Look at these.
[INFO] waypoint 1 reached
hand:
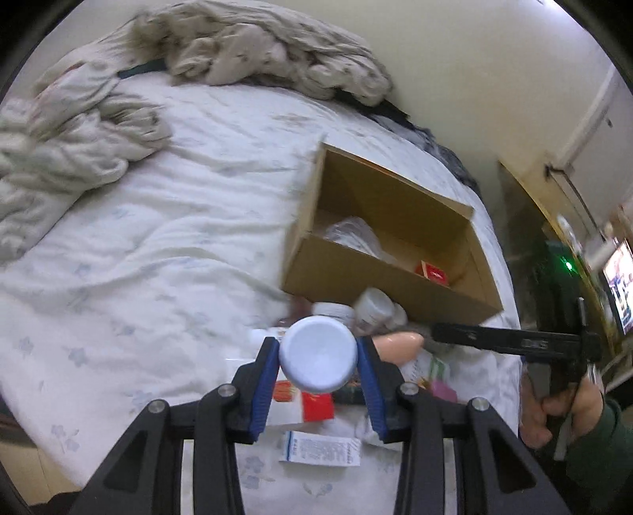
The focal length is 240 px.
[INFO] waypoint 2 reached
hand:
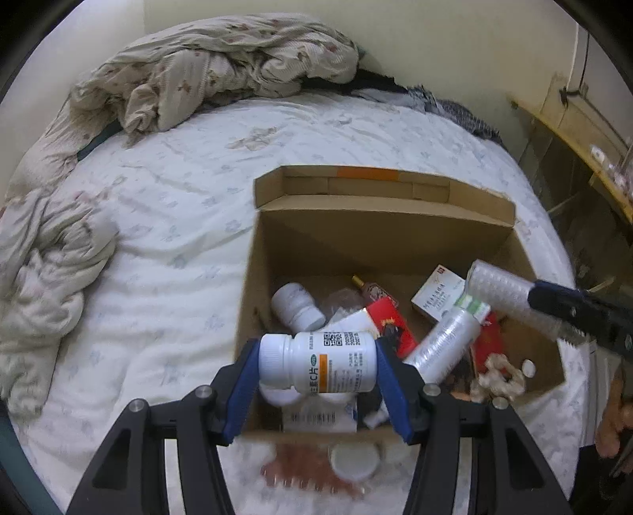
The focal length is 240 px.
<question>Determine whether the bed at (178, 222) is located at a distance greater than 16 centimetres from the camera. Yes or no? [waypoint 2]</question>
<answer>Yes.</answer>
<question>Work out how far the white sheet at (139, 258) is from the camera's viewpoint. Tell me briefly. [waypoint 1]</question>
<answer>I'd estimate 21.8 centimetres.</answer>
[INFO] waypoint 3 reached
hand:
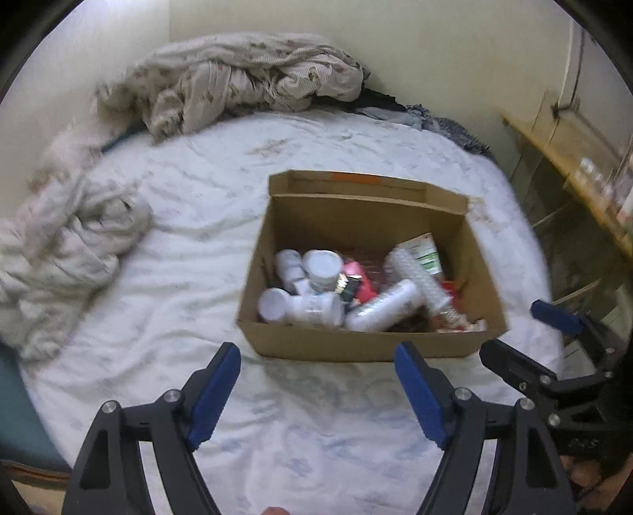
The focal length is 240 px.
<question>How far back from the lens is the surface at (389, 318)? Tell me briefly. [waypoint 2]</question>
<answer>The surface at (389, 318) sits about 21.6 centimetres away.</answer>
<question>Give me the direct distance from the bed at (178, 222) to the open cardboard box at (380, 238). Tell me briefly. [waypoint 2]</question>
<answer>Around 29.9 centimetres.</answer>
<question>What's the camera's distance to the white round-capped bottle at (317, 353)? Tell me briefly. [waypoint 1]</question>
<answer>I'd estimate 10.9 centimetres.</answer>
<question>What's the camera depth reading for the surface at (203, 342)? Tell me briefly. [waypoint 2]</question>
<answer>Estimated at 23.6 centimetres.</answer>
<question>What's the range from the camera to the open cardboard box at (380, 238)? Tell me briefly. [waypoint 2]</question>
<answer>Close to 23.6 centimetres.</answer>
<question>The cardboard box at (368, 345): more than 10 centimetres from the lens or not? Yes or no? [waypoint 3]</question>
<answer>Yes.</answer>
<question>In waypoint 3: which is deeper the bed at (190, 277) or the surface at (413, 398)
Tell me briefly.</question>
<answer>The bed at (190, 277), I'd say.</answer>
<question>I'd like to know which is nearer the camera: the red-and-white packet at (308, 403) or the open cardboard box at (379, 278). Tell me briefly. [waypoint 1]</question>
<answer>The closer one is the red-and-white packet.</answer>
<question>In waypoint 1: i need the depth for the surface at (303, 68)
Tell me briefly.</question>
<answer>70.7 centimetres.</answer>
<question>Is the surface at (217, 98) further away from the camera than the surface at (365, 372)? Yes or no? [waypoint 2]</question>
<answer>Yes.</answer>
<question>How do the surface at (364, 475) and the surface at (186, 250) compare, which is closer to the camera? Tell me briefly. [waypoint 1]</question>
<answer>The surface at (364, 475).</answer>
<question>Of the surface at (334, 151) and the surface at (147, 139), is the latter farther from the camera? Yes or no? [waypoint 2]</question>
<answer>Yes.</answer>
